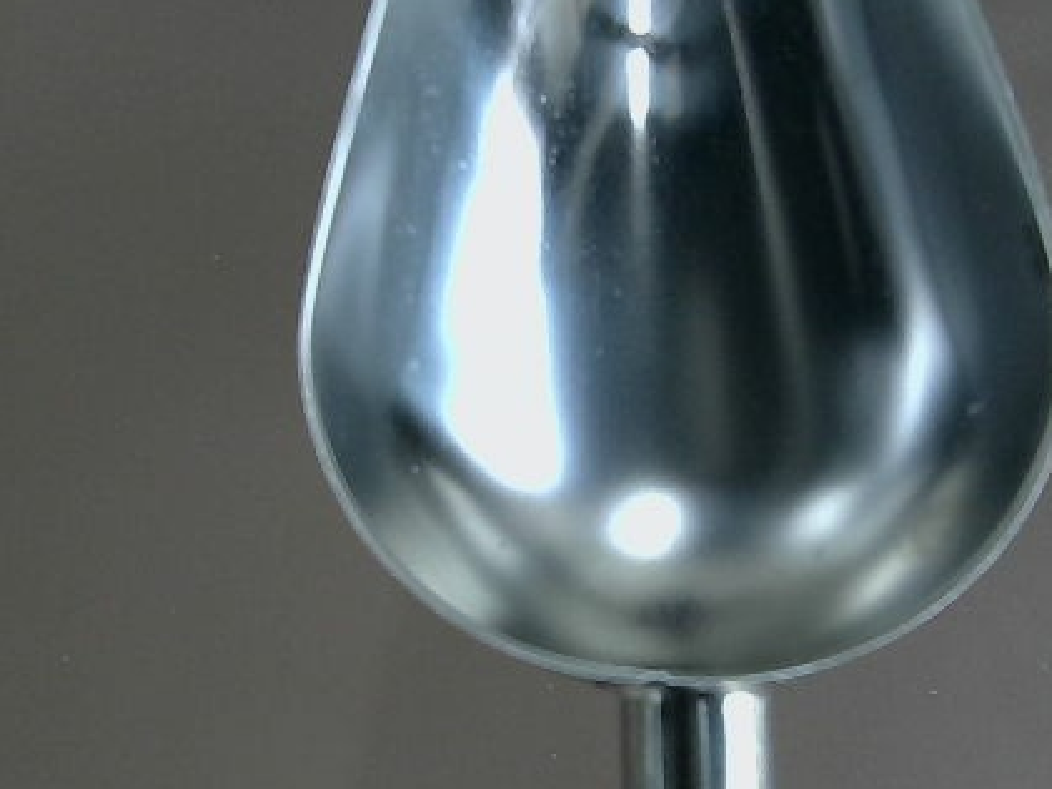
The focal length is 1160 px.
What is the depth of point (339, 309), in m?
0.158
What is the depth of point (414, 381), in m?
0.160
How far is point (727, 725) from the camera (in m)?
0.115
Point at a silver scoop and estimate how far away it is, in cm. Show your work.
Location: (687, 334)
Opposite edges: (329, 473), (1045, 473)
Apparent size = 1045 − 329 = 716 px
Real size ≈ 10.6 cm
Depth = focal length × real size ÷ apparent size = 1160 × 10.6 ÷ 716 = 17.2 cm
